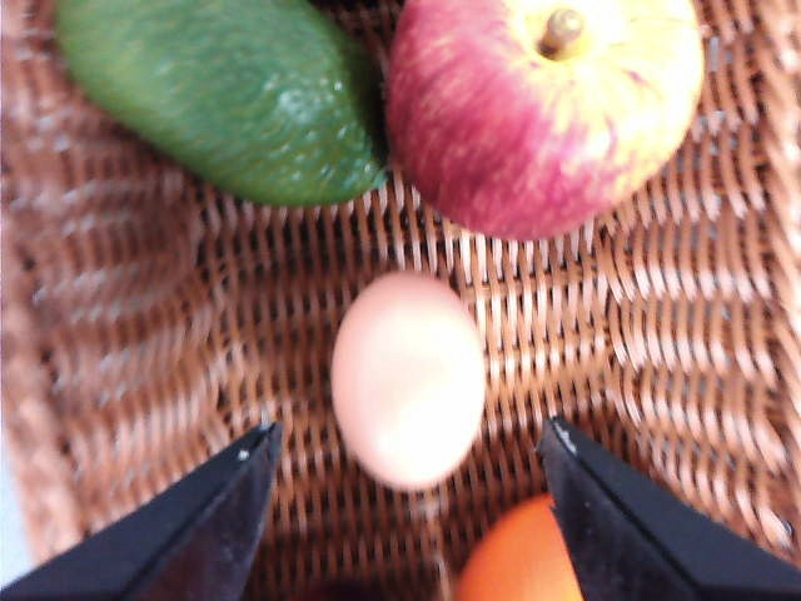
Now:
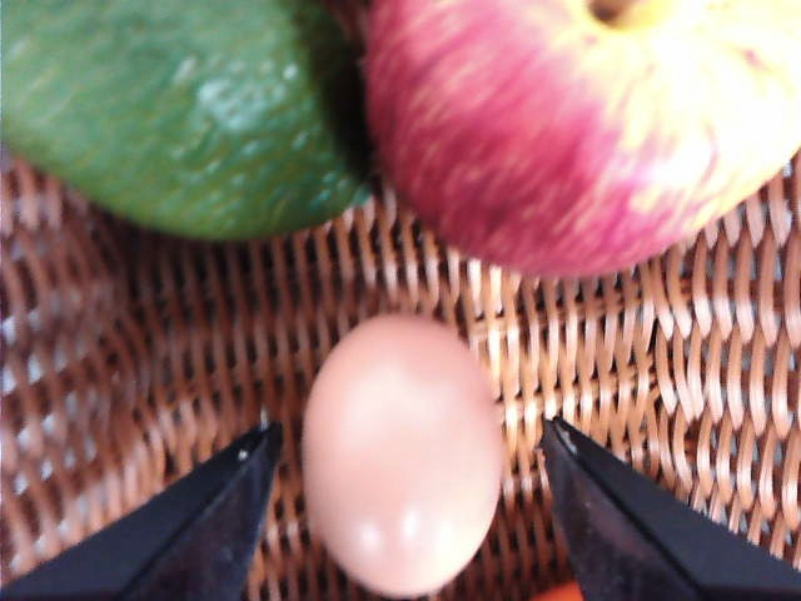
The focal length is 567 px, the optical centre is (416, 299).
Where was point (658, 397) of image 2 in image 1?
[612, 352]
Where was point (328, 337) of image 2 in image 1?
[349, 296]
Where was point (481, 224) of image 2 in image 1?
[466, 188]
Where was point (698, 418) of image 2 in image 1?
[643, 367]
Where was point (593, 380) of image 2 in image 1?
[560, 337]
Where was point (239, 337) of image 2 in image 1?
[280, 296]
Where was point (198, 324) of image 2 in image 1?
[249, 284]
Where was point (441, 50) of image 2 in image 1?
[439, 70]
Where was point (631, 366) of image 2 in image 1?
[590, 326]
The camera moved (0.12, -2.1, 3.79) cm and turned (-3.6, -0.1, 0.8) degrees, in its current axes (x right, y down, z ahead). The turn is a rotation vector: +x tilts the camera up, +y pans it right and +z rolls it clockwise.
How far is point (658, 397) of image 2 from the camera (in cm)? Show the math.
Match in image 1: (612, 352)
Lens distortion: small
Corrected for the turn = (612, 352) rotated by (3.6, 0.1, -0.8) degrees = (613, 314)
Shift in y = 314 - 397 = -83 px
Pixels from centre = 314 - 299 = 15 px
Depth = (focal length · move down - pixels from centre · move ahead) / shift = (567 · (-2.1) - 15 · 3.79) / (-83) = (-1190.7 - 56.85) / (-83) = -1247.55 / (-83) = 15.0 cm
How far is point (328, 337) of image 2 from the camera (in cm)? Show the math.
Match in image 1: (349, 296)
Lens distortion: small
Corrected for the turn = (349, 296) rotated by (3.6, 0.1, -0.8) degrees = (350, 261)
Shift in y = 261 - 337 = -76 px
Pixels from centre = 261 - 299 = -38 px
Depth = (focal length · move down - pixels from centre · move ahead) / shift = (567 · (-2.1) - (-38) · 3.79) / (-76) = (-1190.7 - (-144.02)) / (-76) = -1046.68 / (-76) = 13.8 cm
